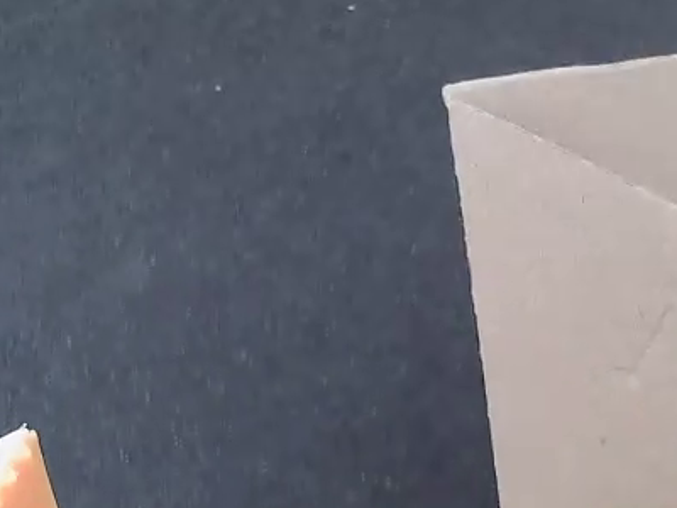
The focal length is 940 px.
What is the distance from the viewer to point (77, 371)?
0.269 m

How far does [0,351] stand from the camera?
266mm

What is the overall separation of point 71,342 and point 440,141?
0.143m

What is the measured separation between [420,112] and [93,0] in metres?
0.127

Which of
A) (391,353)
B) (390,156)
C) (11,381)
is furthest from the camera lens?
(390,156)

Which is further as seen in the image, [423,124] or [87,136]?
[423,124]

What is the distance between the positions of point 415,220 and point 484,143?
0.037 metres

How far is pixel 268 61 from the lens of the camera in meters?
0.321

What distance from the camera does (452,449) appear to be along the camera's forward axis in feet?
0.930

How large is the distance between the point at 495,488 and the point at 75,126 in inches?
7.08

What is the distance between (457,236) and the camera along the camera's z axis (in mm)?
309

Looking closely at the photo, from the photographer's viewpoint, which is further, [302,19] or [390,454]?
[302,19]

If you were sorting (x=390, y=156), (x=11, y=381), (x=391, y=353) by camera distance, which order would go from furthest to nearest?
(x=390, y=156) > (x=391, y=353) > (x=11, y=381)

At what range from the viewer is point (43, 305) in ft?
0.900

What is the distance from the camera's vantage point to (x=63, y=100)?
30.0cm

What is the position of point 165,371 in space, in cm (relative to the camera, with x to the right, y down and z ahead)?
(-5.2, 3.5, 27.5)

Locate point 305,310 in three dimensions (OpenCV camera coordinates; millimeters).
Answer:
(-10, 18, 291)

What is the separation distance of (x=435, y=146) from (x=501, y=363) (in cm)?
8.2

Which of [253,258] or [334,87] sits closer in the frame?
[253,258]

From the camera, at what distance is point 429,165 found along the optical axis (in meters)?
0.318

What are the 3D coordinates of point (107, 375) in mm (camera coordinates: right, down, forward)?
(-70, 35, 271)

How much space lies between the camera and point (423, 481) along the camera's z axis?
0.912ft

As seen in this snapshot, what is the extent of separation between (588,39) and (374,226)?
0.415 ft
